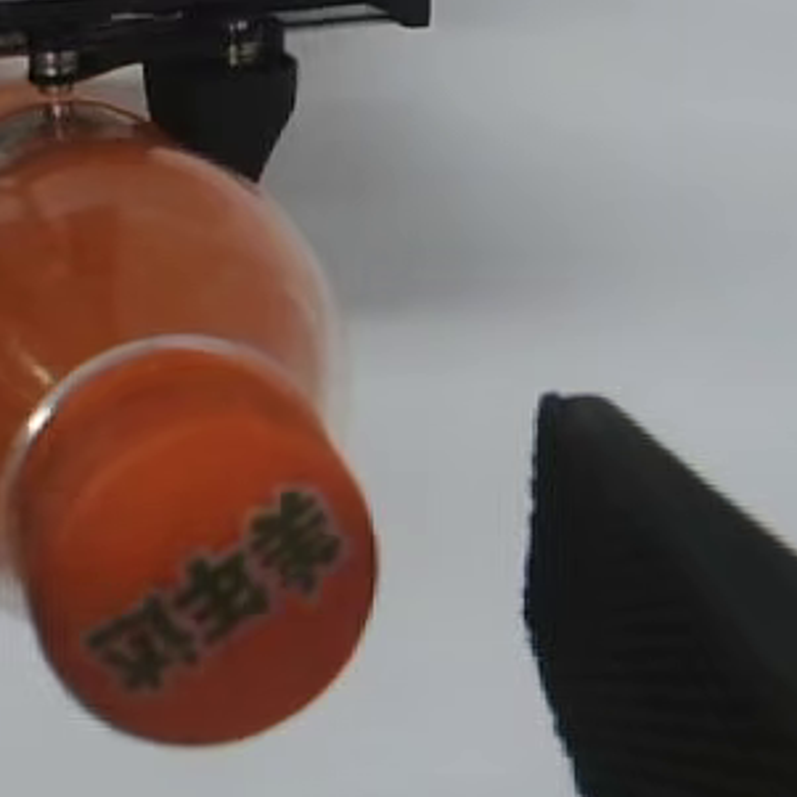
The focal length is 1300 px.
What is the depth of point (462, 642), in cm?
37.9
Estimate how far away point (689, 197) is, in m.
0.37
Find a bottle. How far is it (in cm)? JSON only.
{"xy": [107, 353], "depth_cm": 12.3}
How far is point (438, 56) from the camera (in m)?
0.35
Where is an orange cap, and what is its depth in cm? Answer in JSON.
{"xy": [194, 530], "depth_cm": 10.6}
